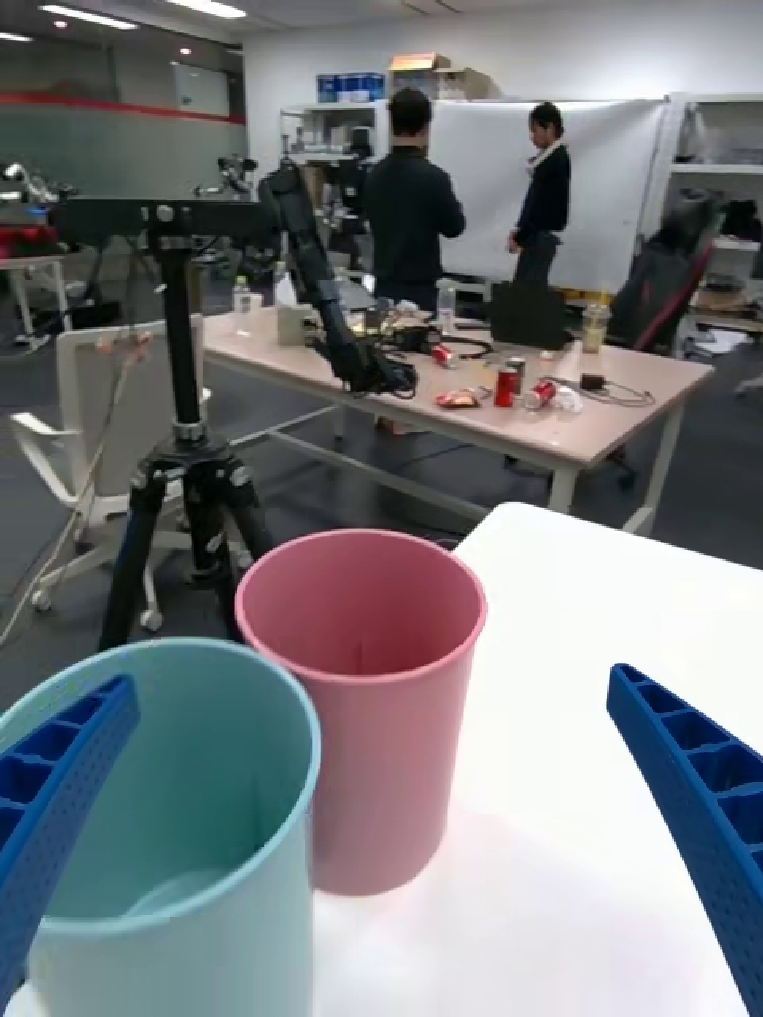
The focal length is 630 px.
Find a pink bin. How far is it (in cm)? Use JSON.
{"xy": [364, 701], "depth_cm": 35.0}
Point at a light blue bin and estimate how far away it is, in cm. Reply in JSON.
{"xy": [177, 860], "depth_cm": 42.5}
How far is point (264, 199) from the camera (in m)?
0.750
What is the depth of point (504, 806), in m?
0.525
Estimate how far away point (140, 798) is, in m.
0.390
